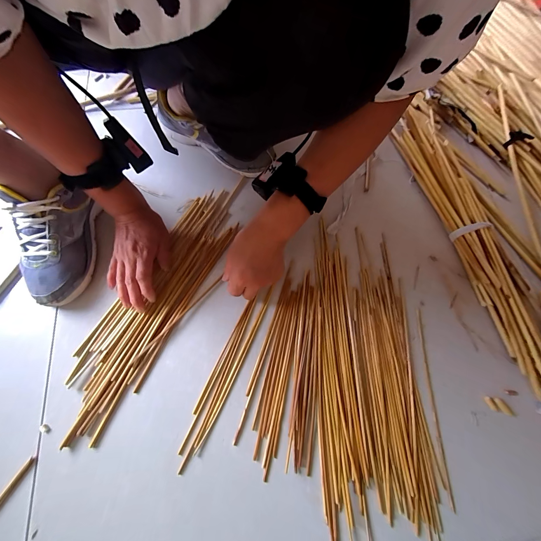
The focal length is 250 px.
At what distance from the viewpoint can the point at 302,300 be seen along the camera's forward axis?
16.20 inches

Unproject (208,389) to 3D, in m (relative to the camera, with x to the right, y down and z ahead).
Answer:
(-0.090, 0.174, 0.367)

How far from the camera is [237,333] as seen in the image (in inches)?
15.46

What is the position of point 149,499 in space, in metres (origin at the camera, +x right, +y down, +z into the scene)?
(-0.159, 0.300, 0.330)

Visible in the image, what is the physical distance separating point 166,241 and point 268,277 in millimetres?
182

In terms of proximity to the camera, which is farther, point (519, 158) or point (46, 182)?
point (519, 158)

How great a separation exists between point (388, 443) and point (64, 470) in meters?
0.437

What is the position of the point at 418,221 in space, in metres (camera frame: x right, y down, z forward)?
(0.278, -0.092, 0.480)

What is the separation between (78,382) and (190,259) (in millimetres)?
237

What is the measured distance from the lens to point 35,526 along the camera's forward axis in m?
0.310

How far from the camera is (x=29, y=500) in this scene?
318 millimetres

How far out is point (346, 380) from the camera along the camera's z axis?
376 millimetres

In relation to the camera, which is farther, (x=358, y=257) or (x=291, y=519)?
(x=358, y=257)

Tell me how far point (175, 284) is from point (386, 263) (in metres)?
0.359

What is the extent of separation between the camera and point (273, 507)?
1.083 ft

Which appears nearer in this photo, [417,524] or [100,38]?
[100,38]

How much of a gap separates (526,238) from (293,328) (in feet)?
1.539

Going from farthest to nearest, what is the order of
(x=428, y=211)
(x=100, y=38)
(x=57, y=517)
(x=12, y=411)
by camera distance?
(x=428, y=211)
(x=12, y=411)
(x=57, y=517)
(x=100, y=38)

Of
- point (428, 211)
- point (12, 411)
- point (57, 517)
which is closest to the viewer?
point (57, 517)

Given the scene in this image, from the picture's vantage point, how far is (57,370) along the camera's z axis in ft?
1.197

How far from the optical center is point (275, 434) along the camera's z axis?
0.352 m

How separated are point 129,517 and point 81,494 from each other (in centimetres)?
6.9

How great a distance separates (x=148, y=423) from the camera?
14.00 inches
